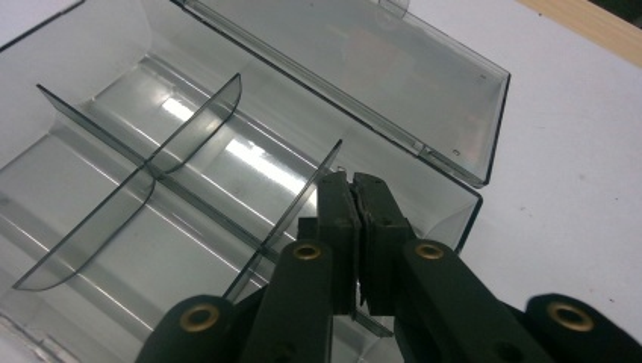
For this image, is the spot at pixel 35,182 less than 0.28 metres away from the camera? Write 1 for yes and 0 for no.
1
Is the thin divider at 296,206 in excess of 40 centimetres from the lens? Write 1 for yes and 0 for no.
0
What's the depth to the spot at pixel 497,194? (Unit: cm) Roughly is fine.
The camera is 18 centimetres from the spot at pixel 497,194.
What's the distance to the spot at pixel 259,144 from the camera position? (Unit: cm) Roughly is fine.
I'd estimate 17 centimetres.
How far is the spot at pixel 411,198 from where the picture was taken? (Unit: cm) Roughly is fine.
Around 17 centimetres.
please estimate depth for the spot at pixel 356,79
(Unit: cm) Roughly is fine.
20 centimetres or so.
